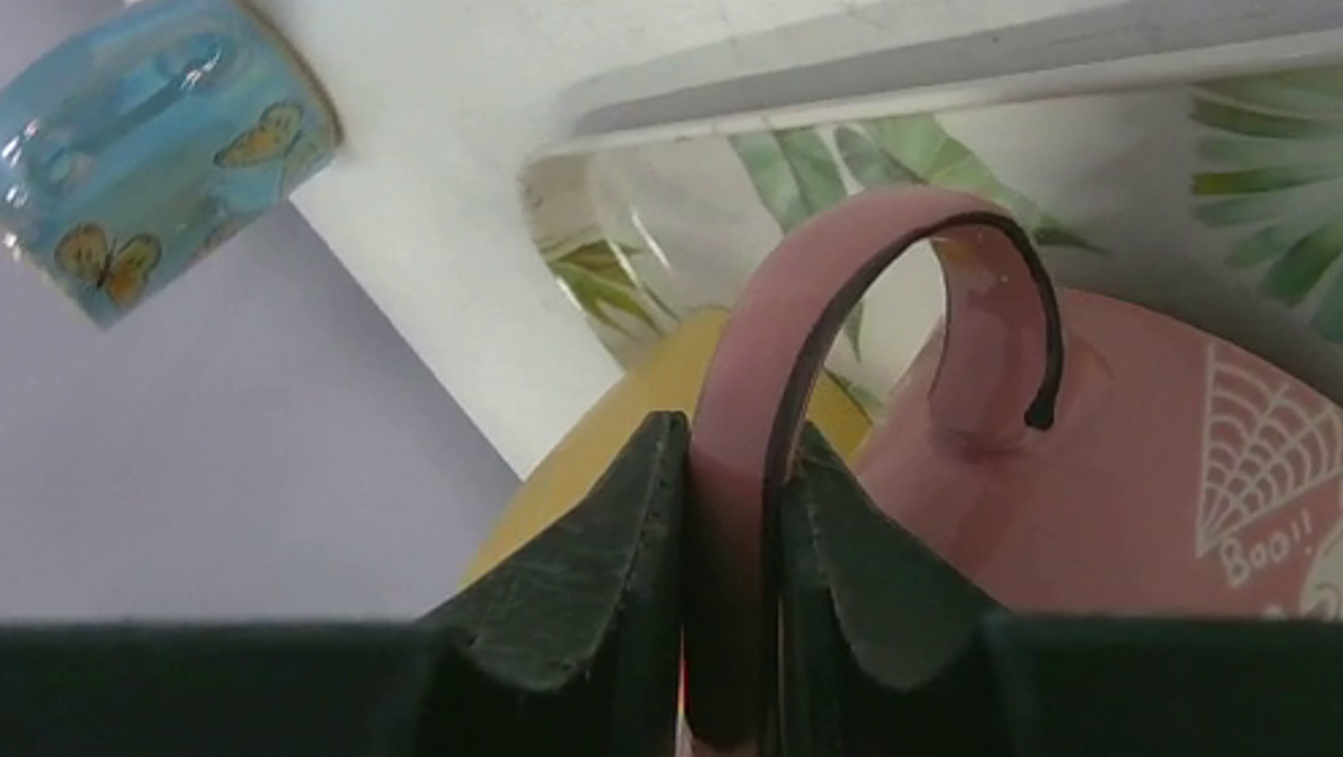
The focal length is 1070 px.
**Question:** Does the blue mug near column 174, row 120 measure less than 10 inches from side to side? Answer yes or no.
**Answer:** yes

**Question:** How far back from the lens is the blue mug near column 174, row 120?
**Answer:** about 14.6 inches

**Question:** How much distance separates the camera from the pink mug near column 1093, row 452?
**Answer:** about 6.1 inches

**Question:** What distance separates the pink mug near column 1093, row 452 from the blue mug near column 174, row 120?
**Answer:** about 13.5 inches

